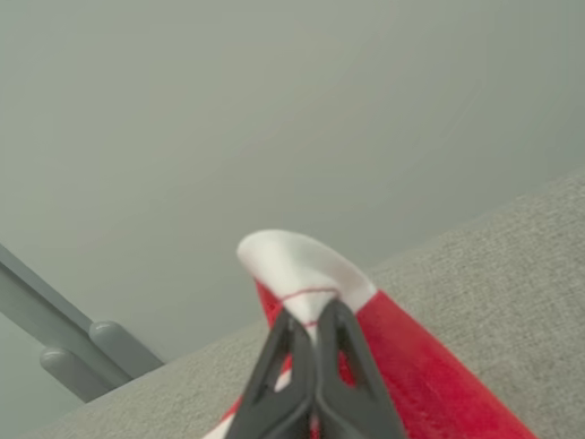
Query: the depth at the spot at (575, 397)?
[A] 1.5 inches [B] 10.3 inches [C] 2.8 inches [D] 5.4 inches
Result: D
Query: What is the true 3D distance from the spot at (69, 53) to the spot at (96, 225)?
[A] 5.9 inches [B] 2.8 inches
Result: A
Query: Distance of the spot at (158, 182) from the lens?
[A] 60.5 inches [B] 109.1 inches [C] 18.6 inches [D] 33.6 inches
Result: C
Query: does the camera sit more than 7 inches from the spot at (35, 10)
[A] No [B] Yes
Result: B
